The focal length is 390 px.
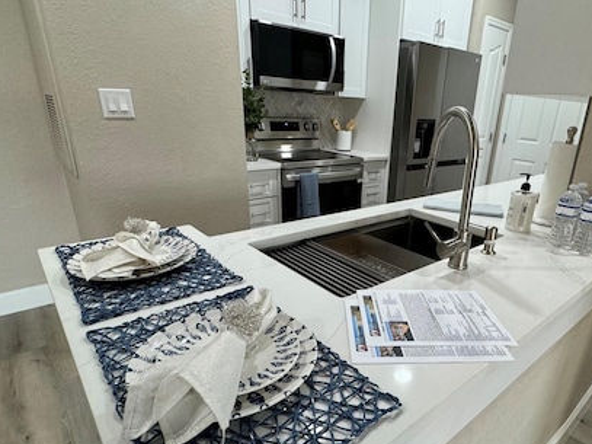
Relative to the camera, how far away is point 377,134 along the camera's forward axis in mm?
3496

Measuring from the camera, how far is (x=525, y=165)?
4.06m

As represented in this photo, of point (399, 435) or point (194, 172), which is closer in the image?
point (399, 435)

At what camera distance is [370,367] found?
613 mm

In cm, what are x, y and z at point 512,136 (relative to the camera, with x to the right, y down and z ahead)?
(246, -97, 414)

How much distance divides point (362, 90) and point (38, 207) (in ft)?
8.36

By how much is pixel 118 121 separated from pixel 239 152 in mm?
554

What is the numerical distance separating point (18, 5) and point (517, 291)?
107 inches

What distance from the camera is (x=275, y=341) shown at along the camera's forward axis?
613 mm

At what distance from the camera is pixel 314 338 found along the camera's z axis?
0.65 m

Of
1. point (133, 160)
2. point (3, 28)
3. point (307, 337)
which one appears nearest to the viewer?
point (307, 337)

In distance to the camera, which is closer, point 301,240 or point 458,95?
point 301,240

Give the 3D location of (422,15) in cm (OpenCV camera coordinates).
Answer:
(108, -170, 325)

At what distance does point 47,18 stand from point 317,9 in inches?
78.9

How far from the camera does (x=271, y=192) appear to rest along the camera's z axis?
2821 millimetres

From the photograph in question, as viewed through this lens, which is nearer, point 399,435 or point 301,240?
point 399,435

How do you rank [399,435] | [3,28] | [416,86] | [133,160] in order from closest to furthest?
[399,435], [133,160], [3,28], [416,86]

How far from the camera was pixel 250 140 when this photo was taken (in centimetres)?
297

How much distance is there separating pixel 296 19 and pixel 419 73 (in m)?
1.04

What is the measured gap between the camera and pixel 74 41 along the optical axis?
66.9 inches

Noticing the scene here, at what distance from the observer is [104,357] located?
0.65 metres

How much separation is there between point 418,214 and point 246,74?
1.85m

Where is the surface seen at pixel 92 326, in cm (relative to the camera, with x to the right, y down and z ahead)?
(-36, 20, 76)
